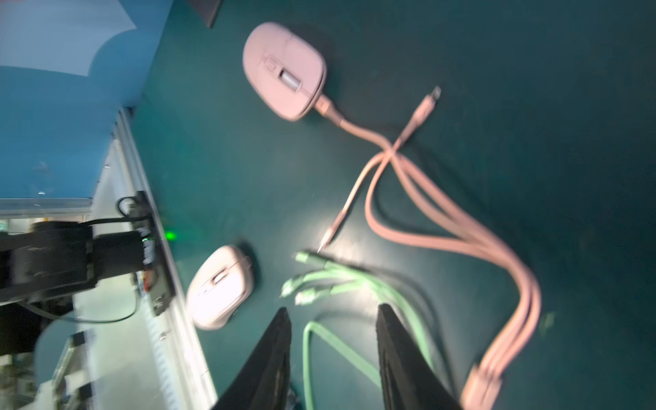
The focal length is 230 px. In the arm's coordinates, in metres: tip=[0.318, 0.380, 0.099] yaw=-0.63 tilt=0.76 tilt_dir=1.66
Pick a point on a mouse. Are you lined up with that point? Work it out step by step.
Mouse: at (222, 284)
Going straight down, the gripper lands at: (393, 275)
Gap right in the image ≈ -0.171 m
Gap up in the image ≈ -0.027 m
Image right, in the arm's axes = (cos(yaw), sin(yaw)) = (cos(-0.63), sin(-0.63)) = (0.808, -0.589)
Image up, in the arm's axes = (-sin(yaw), cos(yaw)) = (0.589, 0.808)
Move = gap right × image right + gap up × image up = -0.171 × (0.808, -0.589) + (-0.027) × (0.589, 0.808) = (-0.154, 0.079) m
New position = tip + move = (0.318, 0.380) + (-0.154, 0.079) = (0.164, 0.459) m
Length of the move = √((-0.154)² + 0.079²) = 0.173 m
Lined up (within 0.02 m)? 0.173 ≥ 0.02, so no
